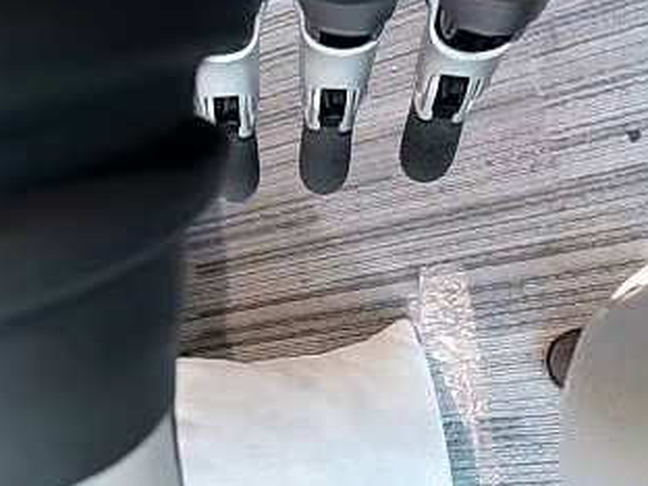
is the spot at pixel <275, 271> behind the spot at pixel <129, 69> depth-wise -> Yes
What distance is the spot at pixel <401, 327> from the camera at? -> Roughly 575 mm
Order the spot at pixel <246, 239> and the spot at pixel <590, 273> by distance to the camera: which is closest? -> The spot at pixel <590, 273>
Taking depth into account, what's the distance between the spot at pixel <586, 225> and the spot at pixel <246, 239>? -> Roughly 313 mm
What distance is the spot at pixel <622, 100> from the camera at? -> Roughly 542 mm
